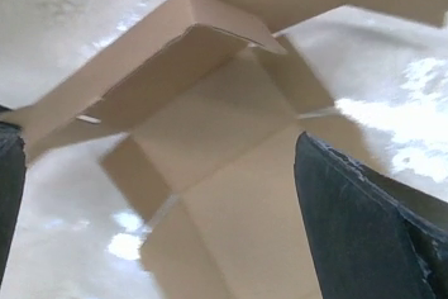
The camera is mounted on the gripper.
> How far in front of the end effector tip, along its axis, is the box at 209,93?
13.9 cm
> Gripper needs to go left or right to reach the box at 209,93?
Right
